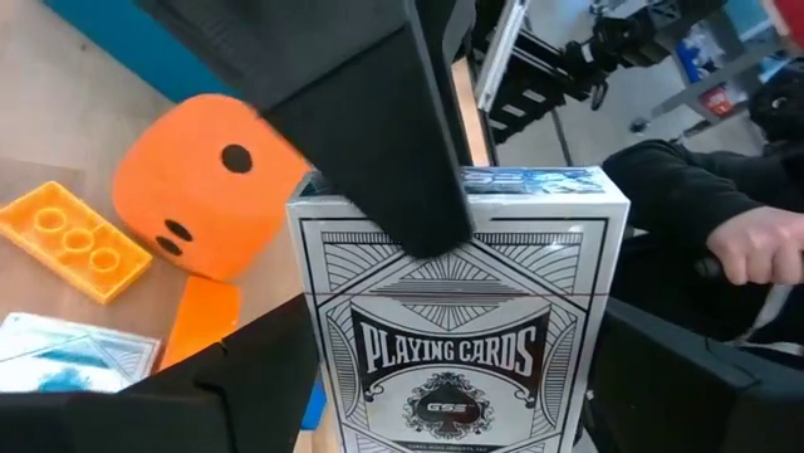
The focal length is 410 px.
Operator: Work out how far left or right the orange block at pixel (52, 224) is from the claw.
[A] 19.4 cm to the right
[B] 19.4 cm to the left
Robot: [B]
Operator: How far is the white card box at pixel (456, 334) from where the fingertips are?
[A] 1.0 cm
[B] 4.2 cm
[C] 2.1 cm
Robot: [C]
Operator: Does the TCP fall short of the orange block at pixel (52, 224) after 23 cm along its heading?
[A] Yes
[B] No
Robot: [B]
